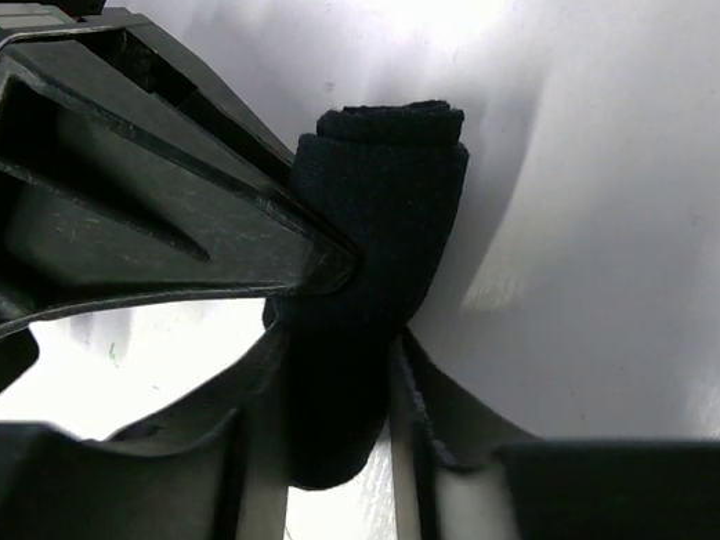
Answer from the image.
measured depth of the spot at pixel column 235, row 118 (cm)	14
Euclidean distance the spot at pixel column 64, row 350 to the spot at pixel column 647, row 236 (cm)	24
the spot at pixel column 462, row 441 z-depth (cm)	7
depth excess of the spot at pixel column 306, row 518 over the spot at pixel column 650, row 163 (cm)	5
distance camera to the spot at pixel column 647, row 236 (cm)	13
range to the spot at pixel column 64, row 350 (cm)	25
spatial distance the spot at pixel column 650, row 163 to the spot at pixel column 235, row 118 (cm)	10
